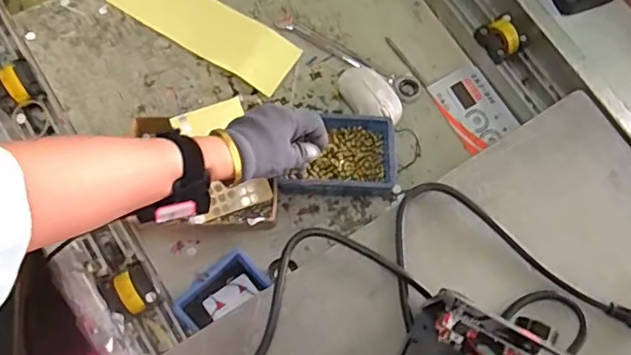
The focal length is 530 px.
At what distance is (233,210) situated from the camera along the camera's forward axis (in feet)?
2.078

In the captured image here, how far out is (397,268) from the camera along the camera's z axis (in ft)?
1.800

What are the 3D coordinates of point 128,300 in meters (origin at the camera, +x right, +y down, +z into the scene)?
(-0.195, 0.129, 0.549)

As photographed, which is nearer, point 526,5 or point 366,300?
point 366,300

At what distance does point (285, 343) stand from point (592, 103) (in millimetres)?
455

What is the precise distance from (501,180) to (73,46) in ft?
1.857

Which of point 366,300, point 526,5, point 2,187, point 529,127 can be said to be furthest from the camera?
point 526,5

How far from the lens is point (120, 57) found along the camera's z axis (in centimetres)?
70.6

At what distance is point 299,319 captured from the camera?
54.1cm

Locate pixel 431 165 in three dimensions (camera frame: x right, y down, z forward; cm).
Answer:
(15.1, -1.5, 68.5)

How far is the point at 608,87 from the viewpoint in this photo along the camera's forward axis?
63.5 centimetres

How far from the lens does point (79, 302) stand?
530mm

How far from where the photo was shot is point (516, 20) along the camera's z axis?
69.0 cm

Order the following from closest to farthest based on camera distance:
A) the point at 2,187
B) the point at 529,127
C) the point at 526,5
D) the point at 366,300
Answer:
the point at 2,187 → the point at 366,300 → the point at 529,127 → the point at 526,5

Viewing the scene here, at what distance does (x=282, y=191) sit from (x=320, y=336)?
19.6 cm

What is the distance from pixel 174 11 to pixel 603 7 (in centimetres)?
55.9

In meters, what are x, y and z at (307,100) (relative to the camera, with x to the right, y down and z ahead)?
(-0.010, -0.101, 0.709)

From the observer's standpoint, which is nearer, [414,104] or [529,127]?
[529,127]

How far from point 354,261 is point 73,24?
490 mm

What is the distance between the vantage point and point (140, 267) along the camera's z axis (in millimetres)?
574

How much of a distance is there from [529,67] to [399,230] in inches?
11.98

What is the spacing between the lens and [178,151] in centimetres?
44.7

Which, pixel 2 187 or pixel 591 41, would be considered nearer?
pixel 2 187
